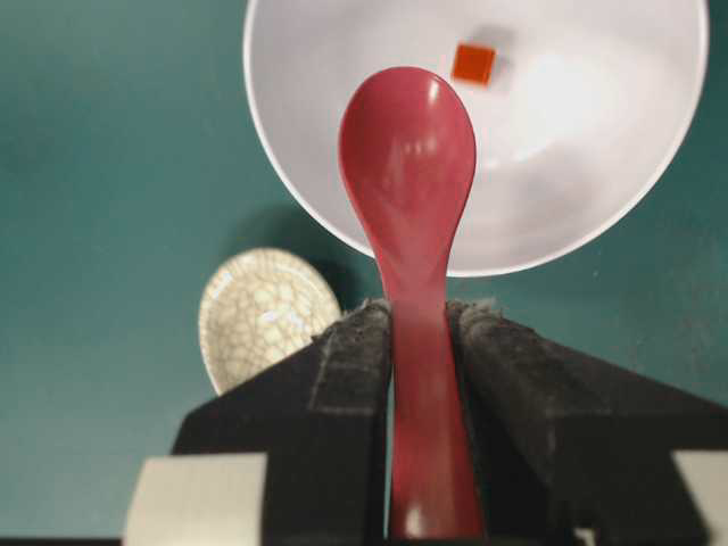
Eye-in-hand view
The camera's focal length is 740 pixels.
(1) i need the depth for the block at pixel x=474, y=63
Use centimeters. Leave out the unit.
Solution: 29.2
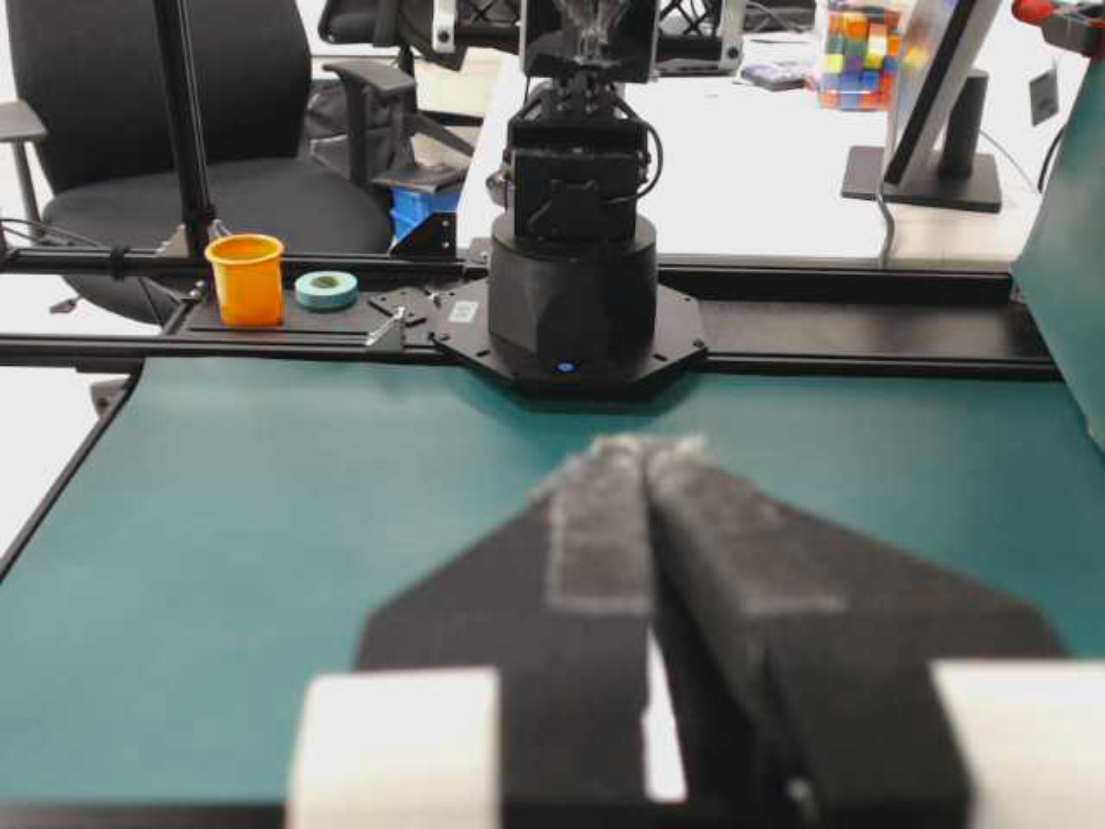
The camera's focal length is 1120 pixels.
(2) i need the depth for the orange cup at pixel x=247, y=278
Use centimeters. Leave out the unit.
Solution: 80.6
